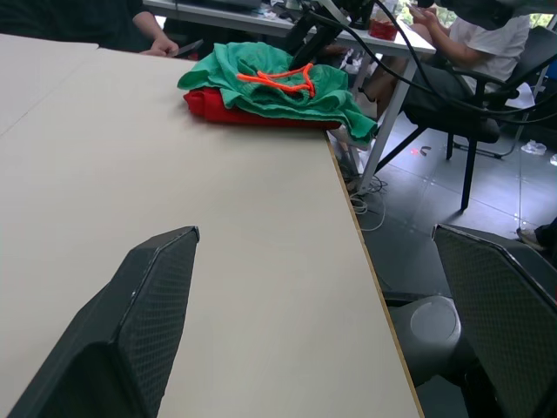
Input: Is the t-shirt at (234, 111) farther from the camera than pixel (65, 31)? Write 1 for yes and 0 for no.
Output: 0
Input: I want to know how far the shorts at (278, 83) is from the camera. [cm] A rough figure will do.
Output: 46
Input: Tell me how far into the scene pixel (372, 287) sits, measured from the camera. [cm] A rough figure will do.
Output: 28
